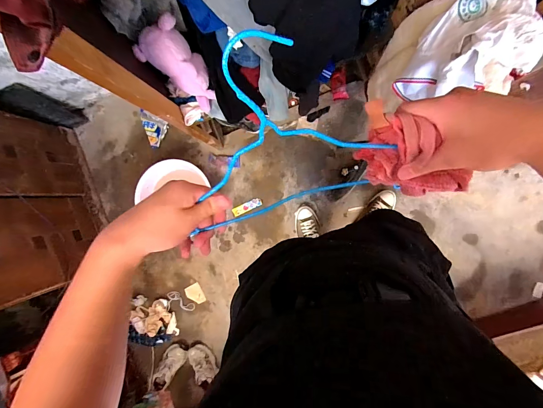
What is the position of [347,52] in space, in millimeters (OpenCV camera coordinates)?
(205, -411, 815)

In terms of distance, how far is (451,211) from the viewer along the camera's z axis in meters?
1.302

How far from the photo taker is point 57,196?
4.319ft

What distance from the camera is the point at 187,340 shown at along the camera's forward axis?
147.1cm

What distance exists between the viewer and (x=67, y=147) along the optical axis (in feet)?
4.743

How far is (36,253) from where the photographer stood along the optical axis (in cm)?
120.2

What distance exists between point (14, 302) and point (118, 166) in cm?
70.4

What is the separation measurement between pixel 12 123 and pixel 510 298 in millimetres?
2191

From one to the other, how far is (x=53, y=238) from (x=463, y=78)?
60.34 inches

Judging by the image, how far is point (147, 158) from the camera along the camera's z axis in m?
1.551

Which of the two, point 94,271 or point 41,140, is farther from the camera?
point 41,140

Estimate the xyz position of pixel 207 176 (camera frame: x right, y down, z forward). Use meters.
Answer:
(-0.306, -0.130, 1.440)

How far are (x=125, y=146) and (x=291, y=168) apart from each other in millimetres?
825

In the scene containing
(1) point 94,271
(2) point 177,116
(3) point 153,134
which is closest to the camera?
(1) point 94,271

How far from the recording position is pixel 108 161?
4.888ft

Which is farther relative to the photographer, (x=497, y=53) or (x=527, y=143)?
(x=497, y=53)

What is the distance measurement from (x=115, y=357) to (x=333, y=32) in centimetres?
82.5

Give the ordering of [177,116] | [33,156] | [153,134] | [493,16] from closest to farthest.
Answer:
[493,16], [177,116], [33,156], [153,134]

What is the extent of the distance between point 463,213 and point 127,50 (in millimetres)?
1386

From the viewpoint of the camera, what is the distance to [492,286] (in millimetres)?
1319

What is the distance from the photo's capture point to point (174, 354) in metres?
1.482

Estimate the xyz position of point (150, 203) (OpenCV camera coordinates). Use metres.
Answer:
(-0.141, 0.000, 0.353)

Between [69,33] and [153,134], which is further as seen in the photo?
[153,134]
